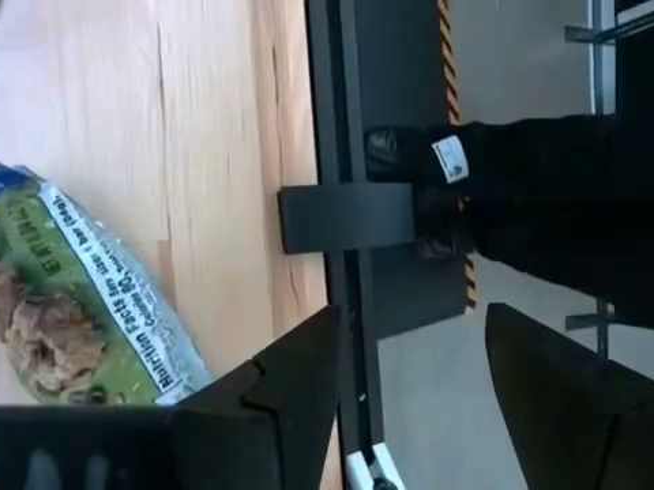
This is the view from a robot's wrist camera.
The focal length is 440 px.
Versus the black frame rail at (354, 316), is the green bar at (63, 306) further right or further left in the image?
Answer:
left
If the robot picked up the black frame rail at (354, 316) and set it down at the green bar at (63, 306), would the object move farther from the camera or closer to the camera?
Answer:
closer
